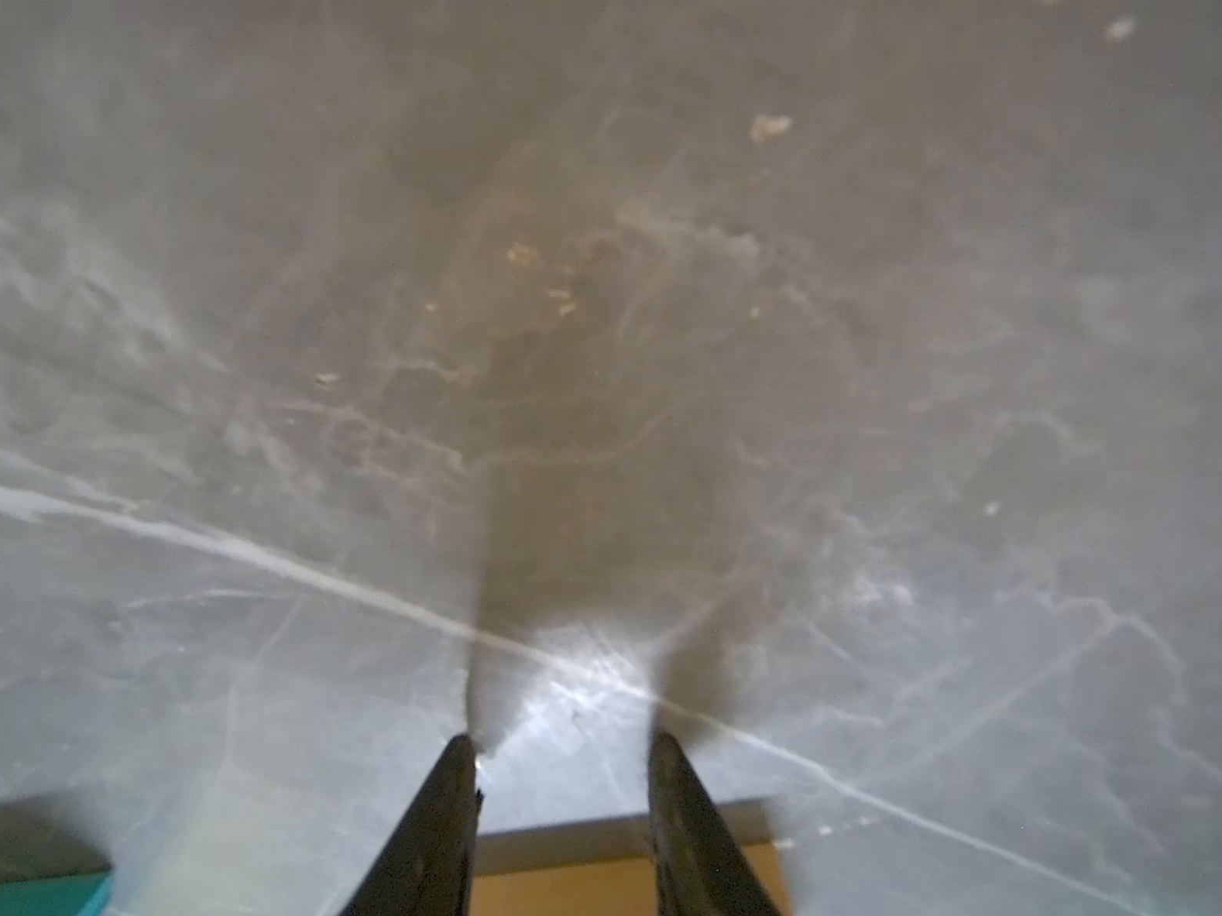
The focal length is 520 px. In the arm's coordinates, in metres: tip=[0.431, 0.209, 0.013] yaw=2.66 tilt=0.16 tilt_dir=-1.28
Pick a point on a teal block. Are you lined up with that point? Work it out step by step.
Teal block: at (53, 901)
Spot straight below the gripper: (546, 744)
Offset right in the image ≈ -0.114 m
Offset up in the image ≈ -0.050 m
Image right, in the arm's axes = (cos(yaw), sin(yaw)) = (cos(2.66), sin(2.66)) = (-0.886, 0.463)
Image up, in the arm's axes = (-sin(yaw), cos(yaw)) = (-0.463, -0.886)
Move = offset right × image right + offset up × image up = -0.114 × (-0.886, 0.463) + (-0.050) × (-0.463, -0.886) = (0.124, -0.008) m
Target = tip + move = (0.431, 0.209) + (0.124, -0.008) = (0.555, 0.201) m
Length of the move = √(0.124² + (-0.008)²) = 0.124 m
Lined up (within 0.02 m)? 0.124 ≥ 0.02, so no
